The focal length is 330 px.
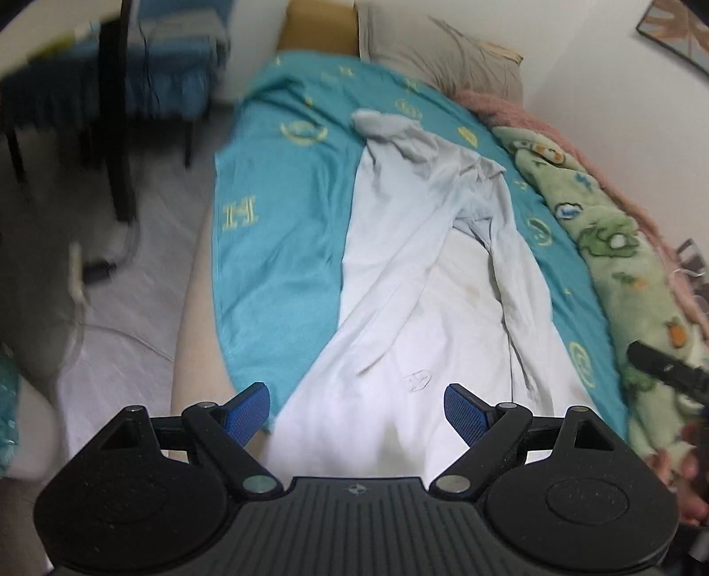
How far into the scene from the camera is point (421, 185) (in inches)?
17.26

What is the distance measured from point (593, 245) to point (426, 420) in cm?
64.8

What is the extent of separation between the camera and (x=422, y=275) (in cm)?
35.7

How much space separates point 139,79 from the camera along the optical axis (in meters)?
0.567

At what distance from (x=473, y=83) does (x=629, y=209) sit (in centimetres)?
67.4

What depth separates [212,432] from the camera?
0.078 metres

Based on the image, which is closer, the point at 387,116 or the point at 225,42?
the point at 387,116

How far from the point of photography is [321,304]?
0.973 feet

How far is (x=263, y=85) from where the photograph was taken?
0.544 meters

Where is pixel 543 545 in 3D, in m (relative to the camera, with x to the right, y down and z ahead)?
(0.031, 0.040, 0.038)

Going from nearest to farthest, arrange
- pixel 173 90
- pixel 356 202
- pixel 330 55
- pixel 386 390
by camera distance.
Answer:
pixel 386 390, pixel 356 202, pixel 173 90, pixel 330 55

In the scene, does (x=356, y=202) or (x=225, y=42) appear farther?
(x=225, y=42)

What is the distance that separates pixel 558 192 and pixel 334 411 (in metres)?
0.786

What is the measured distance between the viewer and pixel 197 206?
0.849 meters

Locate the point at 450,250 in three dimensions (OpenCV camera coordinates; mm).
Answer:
(118, -73, 412)

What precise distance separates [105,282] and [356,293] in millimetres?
699

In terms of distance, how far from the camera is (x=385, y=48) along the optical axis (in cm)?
79.1

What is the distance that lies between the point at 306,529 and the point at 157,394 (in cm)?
66.8

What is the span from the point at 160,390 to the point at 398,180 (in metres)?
0.592

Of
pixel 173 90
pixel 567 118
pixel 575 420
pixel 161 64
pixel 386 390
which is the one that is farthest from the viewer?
pixel 567 118

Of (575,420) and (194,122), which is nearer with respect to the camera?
(575,420)

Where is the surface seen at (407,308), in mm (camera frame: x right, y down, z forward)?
(47, 1, 325)

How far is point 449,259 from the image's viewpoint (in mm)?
405
